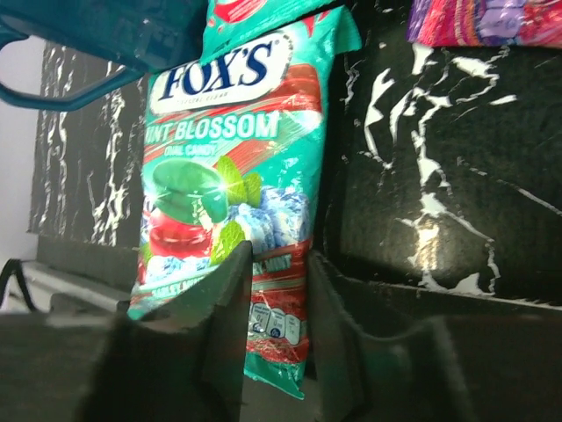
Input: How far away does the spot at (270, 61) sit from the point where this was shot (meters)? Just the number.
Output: 0.145
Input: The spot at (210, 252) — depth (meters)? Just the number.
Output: 0.161
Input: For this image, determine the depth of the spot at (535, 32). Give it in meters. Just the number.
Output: 0.099
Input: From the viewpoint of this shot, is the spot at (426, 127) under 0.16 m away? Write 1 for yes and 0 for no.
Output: 1
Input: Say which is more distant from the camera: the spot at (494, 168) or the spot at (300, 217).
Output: spot at (300, 217)
